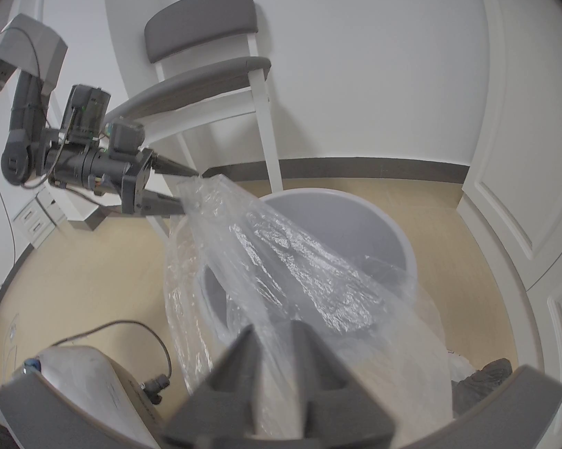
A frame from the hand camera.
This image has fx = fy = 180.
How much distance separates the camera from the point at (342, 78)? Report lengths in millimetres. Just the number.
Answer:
498
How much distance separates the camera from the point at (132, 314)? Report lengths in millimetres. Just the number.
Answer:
379
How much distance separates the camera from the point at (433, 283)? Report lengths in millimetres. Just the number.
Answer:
338
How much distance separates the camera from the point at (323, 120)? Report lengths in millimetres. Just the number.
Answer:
616
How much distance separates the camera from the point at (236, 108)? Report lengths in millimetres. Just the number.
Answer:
281
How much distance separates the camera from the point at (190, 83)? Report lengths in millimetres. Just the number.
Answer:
222
